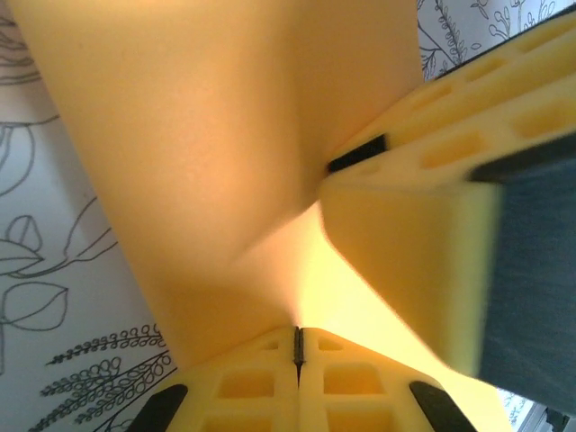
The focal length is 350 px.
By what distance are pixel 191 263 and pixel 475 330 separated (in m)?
0.051

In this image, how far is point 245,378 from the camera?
0.233 ft

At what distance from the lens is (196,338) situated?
7.4 centimetres

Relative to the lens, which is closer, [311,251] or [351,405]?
[351,405]

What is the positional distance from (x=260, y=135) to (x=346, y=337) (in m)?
0.065

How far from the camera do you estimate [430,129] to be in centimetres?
7.0

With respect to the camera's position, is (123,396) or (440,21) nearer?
(123,396)

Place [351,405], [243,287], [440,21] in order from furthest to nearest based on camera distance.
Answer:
[440,21] > [243,287] > [351,405]

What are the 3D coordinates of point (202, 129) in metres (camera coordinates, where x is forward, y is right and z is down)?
(0.065, -0.016, -0.016)

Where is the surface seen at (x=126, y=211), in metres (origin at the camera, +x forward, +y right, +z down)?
(0.062, -0.029, -0.001)

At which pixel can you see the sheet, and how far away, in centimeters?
(208, 154), 6.7 centimeters

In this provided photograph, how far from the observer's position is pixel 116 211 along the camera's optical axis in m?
0.061

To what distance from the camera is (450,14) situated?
0.107 m

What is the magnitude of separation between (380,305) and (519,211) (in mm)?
76

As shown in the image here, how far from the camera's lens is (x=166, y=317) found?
70 millimetres

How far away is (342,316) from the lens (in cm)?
10.0

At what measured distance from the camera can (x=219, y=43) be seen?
0.063 metres

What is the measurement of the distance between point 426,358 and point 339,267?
0.228ft
